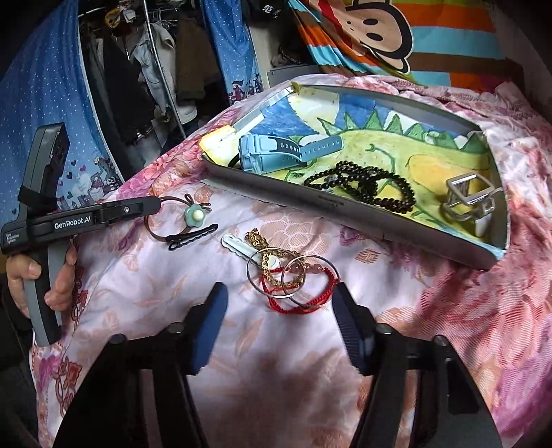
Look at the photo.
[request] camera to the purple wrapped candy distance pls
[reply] Not in frame.
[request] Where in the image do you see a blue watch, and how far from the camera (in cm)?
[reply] (273, 152), 19.8 cm
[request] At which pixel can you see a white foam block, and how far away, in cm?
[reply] Not found.
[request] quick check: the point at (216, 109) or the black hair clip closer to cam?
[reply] The black hair clip.
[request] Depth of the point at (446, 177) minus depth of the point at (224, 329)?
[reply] 4.6 cm.
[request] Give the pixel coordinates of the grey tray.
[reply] (311, 203)
